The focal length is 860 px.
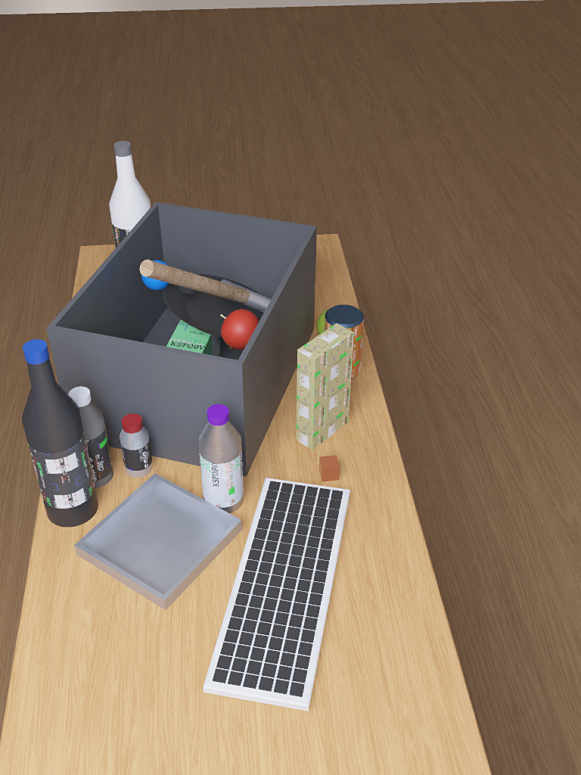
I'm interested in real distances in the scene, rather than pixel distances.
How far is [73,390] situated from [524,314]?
198.5 centimetres

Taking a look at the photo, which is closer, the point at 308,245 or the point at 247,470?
the point at 247,470

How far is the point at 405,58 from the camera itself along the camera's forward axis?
4.720 meters

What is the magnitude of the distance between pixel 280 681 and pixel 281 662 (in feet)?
0.085

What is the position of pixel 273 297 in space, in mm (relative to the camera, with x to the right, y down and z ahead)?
(-26, -137, 1315)

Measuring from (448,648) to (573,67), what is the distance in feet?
14.059

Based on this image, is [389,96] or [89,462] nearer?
[89,462]

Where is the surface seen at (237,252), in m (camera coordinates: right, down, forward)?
(-0.095, -0.244, 1.554)

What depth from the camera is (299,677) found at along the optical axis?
1.049 meters

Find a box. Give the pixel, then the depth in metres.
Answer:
(324, 385), 1.310 metres

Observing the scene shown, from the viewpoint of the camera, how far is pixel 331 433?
1399 mm

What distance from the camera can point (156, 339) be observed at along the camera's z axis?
1594 millimetres

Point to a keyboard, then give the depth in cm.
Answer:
(281, 596), 113.9 cm

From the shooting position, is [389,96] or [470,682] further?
[389,96]

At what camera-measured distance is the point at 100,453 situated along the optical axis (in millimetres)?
1274

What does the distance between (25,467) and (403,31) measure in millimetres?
3848

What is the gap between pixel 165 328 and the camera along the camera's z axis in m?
1.621

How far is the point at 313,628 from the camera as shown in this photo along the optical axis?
1.102m

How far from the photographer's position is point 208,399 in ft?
4.102
